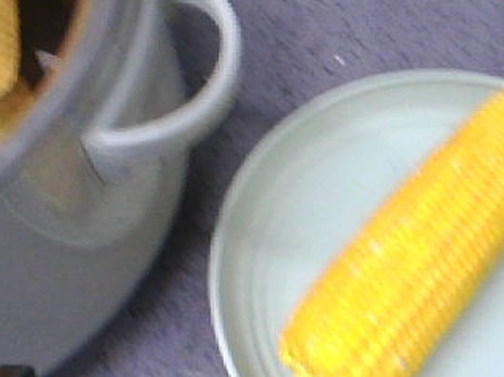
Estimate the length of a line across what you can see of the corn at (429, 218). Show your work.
Real size ≈ 4.7 cm
Edges: (395, 193), (492, 265)
Size in pixels = sqrt((492 - 395)^2 + (265 - 193)^2) = 121 px
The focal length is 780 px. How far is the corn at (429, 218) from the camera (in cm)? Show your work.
Distance = focal length * real size / size in pixels = 780 * 4.7 / 121 = 30.3 cm
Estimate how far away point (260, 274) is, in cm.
33.3
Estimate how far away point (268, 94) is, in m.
0.391
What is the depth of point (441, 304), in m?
0.294
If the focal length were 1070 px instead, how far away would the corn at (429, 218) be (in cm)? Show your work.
Distance = focal length * real size / size in pixels = 1070 * 4.7 / 121 = 41.6 cm
